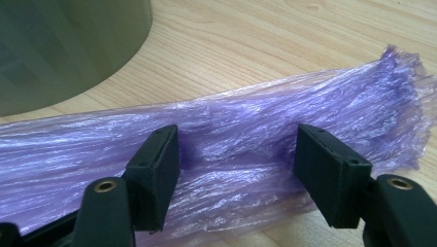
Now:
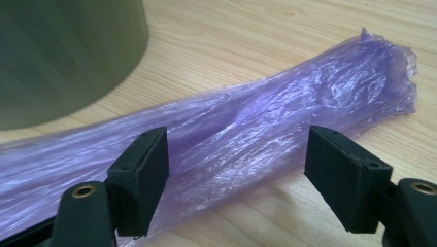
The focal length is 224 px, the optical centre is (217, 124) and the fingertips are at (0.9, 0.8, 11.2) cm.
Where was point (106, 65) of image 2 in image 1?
[99, 49]
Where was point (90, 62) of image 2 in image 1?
[79, 43]
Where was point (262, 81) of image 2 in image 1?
[279, 82]
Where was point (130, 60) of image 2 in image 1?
[129, 46]
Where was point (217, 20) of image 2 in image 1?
[231, 7]
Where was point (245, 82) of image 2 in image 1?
[261, 82]
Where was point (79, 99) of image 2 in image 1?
[64, 87]
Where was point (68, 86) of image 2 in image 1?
[50, 71]
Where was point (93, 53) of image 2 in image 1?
[83, 31]
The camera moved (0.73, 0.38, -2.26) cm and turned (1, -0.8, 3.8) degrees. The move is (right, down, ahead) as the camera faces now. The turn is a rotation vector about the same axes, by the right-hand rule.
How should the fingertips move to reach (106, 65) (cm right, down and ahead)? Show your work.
Match in image 1: (99, 49)
Lens distortion: small
Corrected for the turn = (99, 49) rotated by (-1, 0.8, -3.8) degrees = (99, 62)
Shift in x = 99 − 106 = -7 px, too small to triangulate
Depth by eye ≈ 14.5 cm
Right of the camera = (x − centre x) × depth ÷ focal length = (106 − 217) × 14.5 ÷ 224 = -7.2 cm
Down from the camera = (y − centre y) × depth ÷ focal length = (65 − 124) × 14.5 ÷ 224 = -3.8 cm
Offset = (right, down, depth) − fingertips = (-7.2, -3.8, 14.5) − (0.9, 0.8, 11.2) = (-8.1, -4.6, 3.3) cm
Would closing now pinch that exact spot? no
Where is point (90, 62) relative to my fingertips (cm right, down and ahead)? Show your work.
Match in image 1: (79, 43)
Lens distortion: small
Corrected for the turn = (79, 43) rotated by (-1, 0.8, -3.8) degrees = (79, 57)
Shift in x = 79 − 90 = -11 px
Pixels from centre = 79 − 217 = -138 px
Depth = (focal length × move right − pixels from centre × move ahead) ÷ shift = (224 × 0.73 − (-138) × (-2.26)) ÷ (-11) = (163.52 − 311.88) ÷ (-11) = -148.36 ÷ (-11) = 13.5 cm
Right of the camera = (x − centre x) × depth ÷ focal length = (90 − 217) × 13.5 ÷ 224 = -7.7 cm
Down from the camera = (y − centre y) × depth ÷ focal length = (62 − 124) × 13.5 ÷ 224 = -3.7 cm
Offset = (right, down, depth) − fingertips = (-7.7, -3.7, 13.5) − (0.9, 0.8, 11.2) = (-8.6, -4.5, 2.3) cm
Would closing now pinch that exact spot? no
